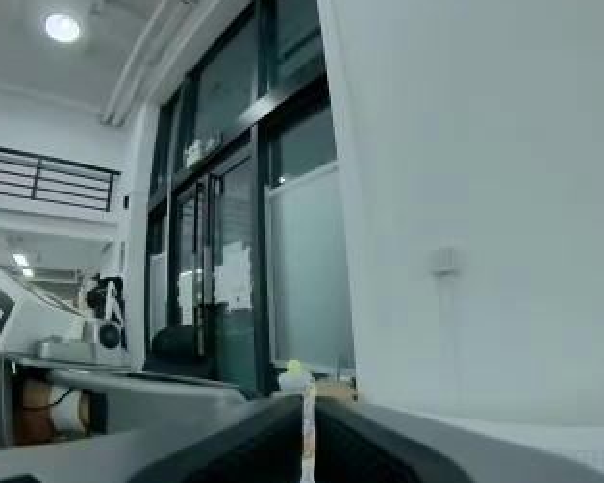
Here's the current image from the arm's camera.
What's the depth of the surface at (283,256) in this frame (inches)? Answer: 77.9 in
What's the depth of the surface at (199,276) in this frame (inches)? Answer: 105.8 in
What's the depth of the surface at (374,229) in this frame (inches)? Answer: 43.9 in
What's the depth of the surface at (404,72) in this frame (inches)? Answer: 43.1 in
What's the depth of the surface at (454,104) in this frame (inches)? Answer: 36.8 in
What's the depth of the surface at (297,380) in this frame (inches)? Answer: 25.8 in
